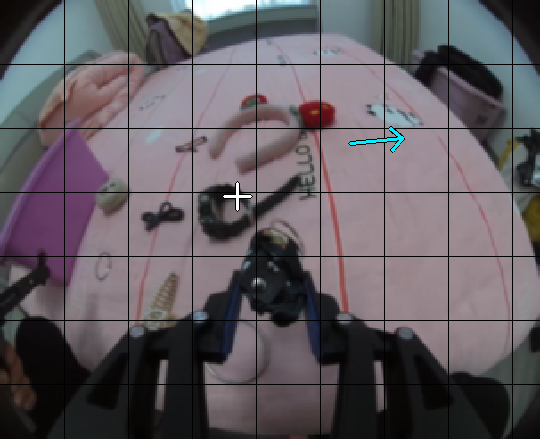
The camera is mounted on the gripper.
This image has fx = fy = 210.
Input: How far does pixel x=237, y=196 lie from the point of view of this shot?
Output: Roughly 26.8 cm.
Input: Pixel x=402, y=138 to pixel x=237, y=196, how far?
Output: Somewhere around 29.5 cm.
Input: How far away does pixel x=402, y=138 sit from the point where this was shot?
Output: 28.1 cm or so.
